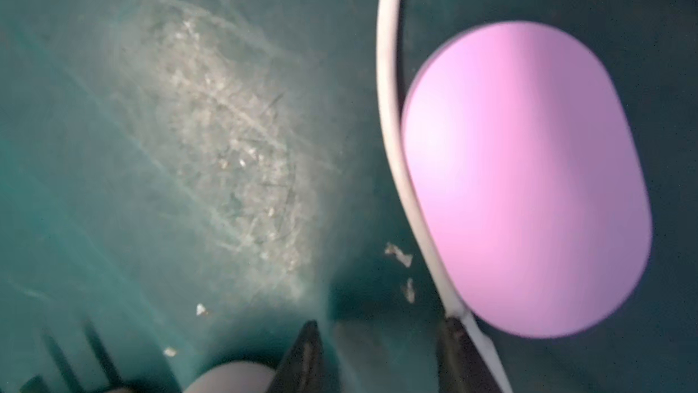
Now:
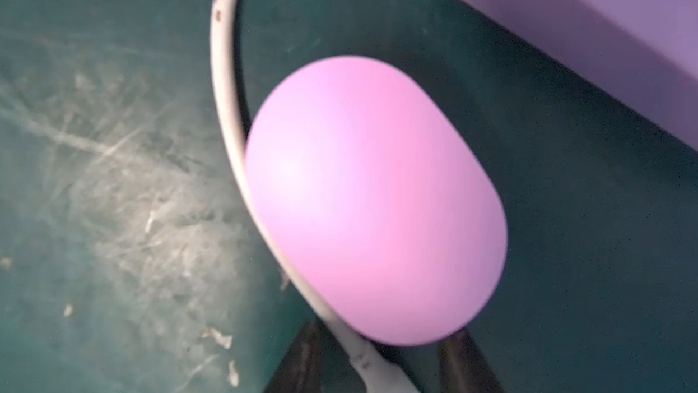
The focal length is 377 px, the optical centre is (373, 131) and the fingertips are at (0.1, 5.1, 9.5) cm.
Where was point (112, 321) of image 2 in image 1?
[306, 226]
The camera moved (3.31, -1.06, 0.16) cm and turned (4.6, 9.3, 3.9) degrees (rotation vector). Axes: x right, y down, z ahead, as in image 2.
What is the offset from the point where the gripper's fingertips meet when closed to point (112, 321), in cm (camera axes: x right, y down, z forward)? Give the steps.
Match in image 1: (306, 226)
Lens distortion: small
Corrected for the turn = (306, 226) rotated by (-4.6, -9.3, -3.9) degrees = (246, 271)
Shift in x = 246 − 112 = 134 px
Pixels from centre = 246 − 373 = -127 px
Depth = (focal length × move right − pixels from centre × move ahead) / shift = (377 × 3.31 − (-127) × 0.16) / 134 = (1247.87 − (-20.32)) / 134 = 1268.19 / 134 = 9.5 cm
Right of the camera ≈ -6.6 cm
Down from the camera ≈ 4.5 cm
Offset = (right, down, depth) − fingertips = (-6.6, 4.5, 9.5) − (0.1, 5.1, 9.5) = (-6.7, -0.6, 0.0) cm
If I closed now, would that point be between the fingertips? no
